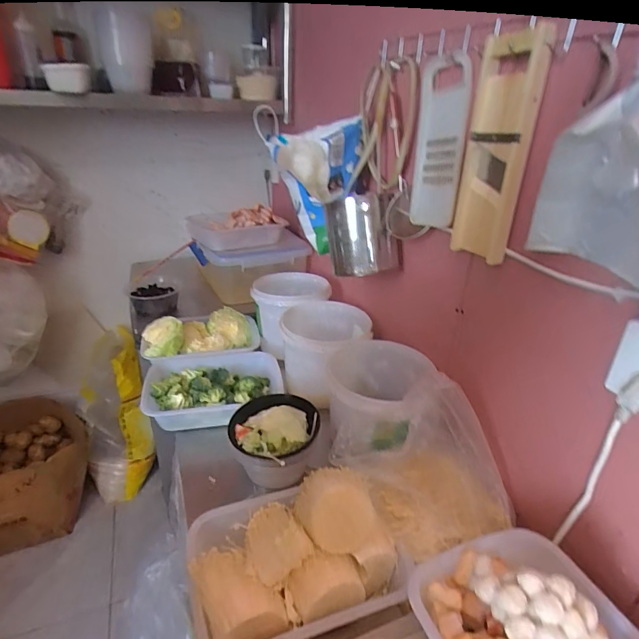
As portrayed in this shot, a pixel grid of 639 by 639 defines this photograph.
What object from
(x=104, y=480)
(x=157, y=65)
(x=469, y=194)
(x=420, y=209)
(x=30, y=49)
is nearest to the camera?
(x=469, y=194)

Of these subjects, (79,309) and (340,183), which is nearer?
(340,183)

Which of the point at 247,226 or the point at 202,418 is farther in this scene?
the point at 247,226

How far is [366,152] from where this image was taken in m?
0.873

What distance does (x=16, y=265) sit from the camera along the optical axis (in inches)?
59.12

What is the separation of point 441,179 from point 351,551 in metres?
0.591

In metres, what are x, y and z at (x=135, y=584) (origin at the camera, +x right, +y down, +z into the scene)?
(-0.580, 0.838, 1.320)

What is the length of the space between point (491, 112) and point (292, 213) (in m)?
1.394

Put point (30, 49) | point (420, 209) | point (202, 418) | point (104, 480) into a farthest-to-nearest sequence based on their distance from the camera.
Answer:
point (104, 480)
point (30, 49)
point (202, 418)
point (420, 209)

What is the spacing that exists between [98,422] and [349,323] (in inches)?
47.86

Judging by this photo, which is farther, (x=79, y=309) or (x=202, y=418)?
(x=79, y=309)

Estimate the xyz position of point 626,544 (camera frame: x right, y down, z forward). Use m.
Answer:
(0.379, 0.277, 0.515)

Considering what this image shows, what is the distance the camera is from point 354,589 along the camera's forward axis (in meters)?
0.545

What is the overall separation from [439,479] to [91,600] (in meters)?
1.335

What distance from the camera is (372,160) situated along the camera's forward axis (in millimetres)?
871

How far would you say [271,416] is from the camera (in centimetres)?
75.7

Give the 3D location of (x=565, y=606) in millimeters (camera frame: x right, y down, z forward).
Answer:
(232, 271, 394)

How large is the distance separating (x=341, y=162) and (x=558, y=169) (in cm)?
49.9

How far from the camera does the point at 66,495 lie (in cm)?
152.6

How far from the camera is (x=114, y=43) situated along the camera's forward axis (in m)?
1.266

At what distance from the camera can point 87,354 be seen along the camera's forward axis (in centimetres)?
182.5

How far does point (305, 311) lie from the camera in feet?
3.475

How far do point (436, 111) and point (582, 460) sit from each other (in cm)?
57.8
